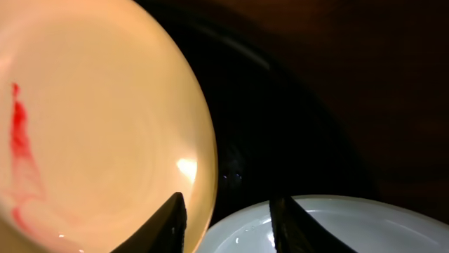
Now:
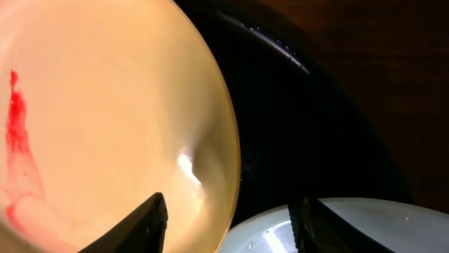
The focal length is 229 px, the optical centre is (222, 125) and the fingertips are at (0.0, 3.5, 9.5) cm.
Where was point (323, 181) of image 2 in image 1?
[298, 176]
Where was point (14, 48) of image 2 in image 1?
[15, 64]
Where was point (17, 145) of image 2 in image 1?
[19, 150]
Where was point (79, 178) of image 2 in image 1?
[77, 180]
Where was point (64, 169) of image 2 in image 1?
[63, 171]
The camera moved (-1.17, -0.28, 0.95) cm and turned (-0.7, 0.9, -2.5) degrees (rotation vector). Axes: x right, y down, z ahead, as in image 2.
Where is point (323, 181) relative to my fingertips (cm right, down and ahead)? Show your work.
In image 1: (298, 176)
Lens distortion: small
With the camera's turn undone = (298, 176) rotated by (0.7, -0.9, 2.5) degrees = (292, 176)
Disparity in x = 292 - 323 = -31 px
Pixels from centre = 292 - 222 = 70 px
Depth = (focal length * move right - pixels from centre * move ahead) / disparity = (229 * (-1.17) - 70 * 0.95) / (-31) = (-267.93 - 66.5) / (-31) = -334.43 / (-31) = 10.8 cm
Right of the camera = (x - centre x) * depth / focal length = (323 - 222) * 10.8 / 229 = 4.8 cm
Down from the camera = (y - centre y) * depth / focal length = (181 - 125) * 10.8 / 229 = 2.6 cm
Offset = (right, down, depth) - fingertips = (4.8, 2.6, 10.8) - (0.0, 3.5, 9.5) = (4.8, -0.9, 1.3) cm
Between the fingers? no
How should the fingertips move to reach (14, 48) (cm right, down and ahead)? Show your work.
In image 1: (15, 64)
Lens distortion: small
With the camera's turn undone = (15, 64) rotated by (0.7, -0.9, 2.5) degrees = (11, 51)
Disparity in x = 11 - 14 = -3 px, too small to triangulate
Depth: about 12.0 cm
Right of the camera: about -11.1 cm
Down from the camera: about -4.1 cm
Offset = (right, down, depth) - fingertips = (-11.1, -4.1, 12.0) - (0.0, 3.5, 9.5) = (-11.1, -7.6, 2.5) cm
Between the fingers? no
